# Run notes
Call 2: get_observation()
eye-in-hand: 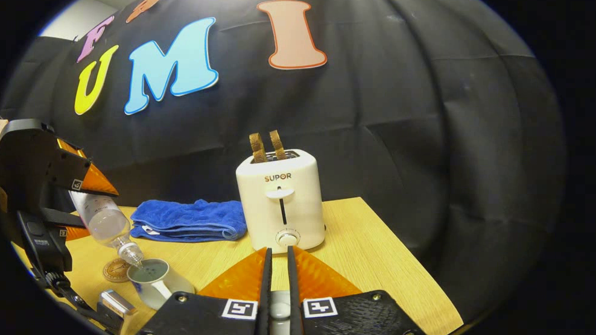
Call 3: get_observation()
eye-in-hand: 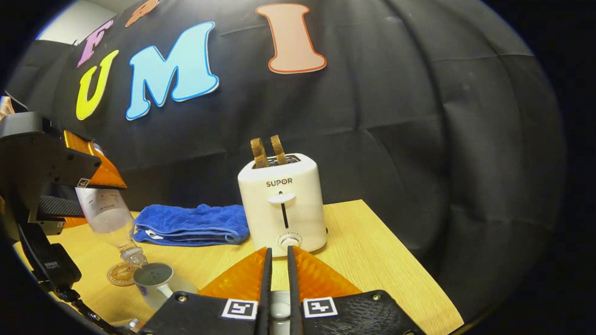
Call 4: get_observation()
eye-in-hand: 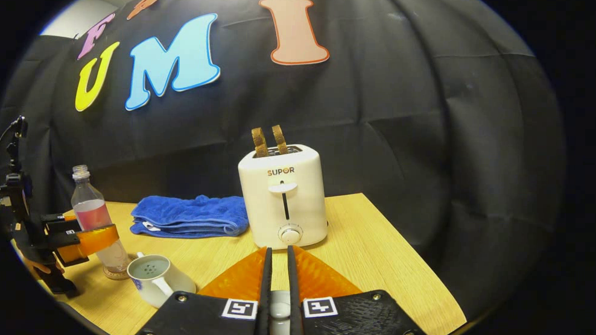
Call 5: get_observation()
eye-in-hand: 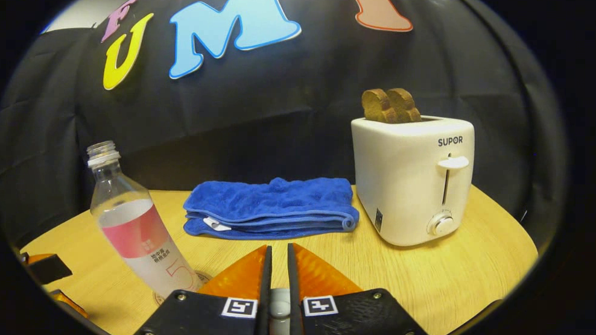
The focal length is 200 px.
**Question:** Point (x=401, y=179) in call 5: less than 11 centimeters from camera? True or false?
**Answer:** false

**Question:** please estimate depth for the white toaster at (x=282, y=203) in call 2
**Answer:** 25.9 centimeters

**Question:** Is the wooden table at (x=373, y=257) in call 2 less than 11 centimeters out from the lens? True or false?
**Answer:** false

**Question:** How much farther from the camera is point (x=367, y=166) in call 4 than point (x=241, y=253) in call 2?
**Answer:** 19.5 centimeters

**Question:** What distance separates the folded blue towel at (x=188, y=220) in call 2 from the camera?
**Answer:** 35.9 centimeters

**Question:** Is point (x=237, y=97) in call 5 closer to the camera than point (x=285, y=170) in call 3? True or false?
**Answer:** false

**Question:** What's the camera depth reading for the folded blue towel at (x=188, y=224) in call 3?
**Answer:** 37.2 centimeters

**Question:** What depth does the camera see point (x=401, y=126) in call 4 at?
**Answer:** 45.2 centimeters

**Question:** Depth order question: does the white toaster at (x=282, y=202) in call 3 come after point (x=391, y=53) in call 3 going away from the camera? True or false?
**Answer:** false

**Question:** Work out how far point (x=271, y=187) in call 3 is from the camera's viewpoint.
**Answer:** 25.5 centimeters

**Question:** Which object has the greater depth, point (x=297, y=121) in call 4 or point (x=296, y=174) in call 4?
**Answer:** point (x=297, y=121) in call 4

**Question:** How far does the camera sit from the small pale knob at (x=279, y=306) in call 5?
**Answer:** 7.0 centimeters

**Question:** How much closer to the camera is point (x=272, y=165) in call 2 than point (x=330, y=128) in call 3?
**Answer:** 22.0 centimeters

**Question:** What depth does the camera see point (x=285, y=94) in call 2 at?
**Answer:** 45.6 centimeters

